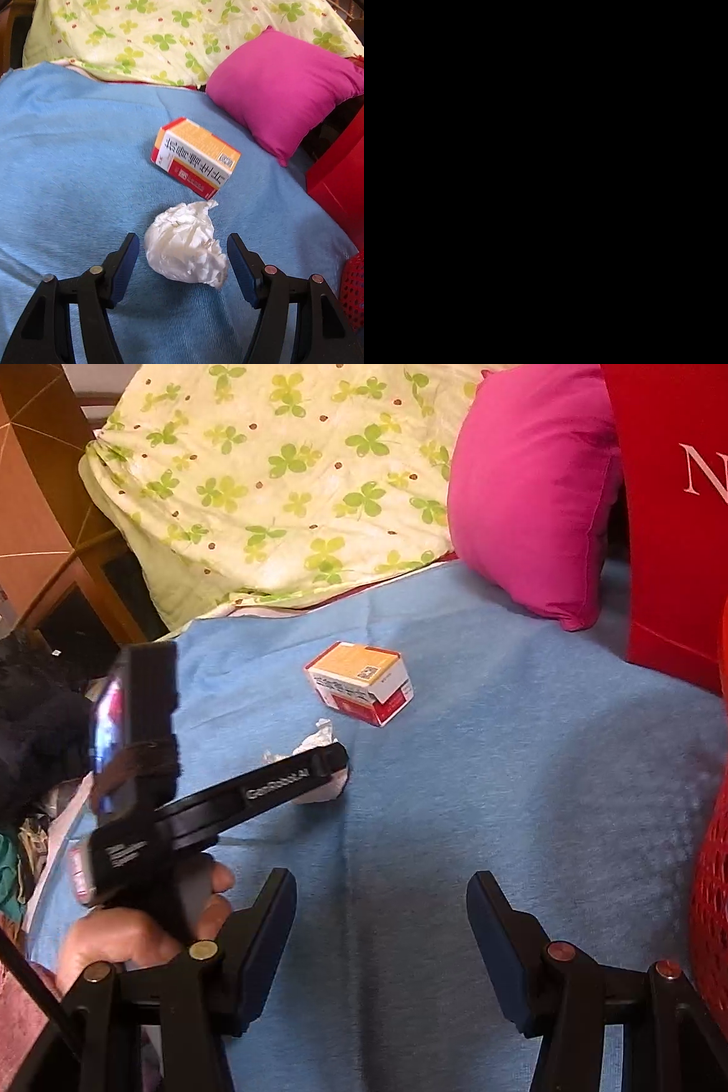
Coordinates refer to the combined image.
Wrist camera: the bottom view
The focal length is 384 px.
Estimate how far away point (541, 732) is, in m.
0.257
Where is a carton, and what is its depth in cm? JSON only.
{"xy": [362, 691], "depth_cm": 29.7}
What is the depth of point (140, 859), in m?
0.122
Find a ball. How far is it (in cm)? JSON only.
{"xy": [318, 734], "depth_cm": 28.1}
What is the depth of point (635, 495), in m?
0.153
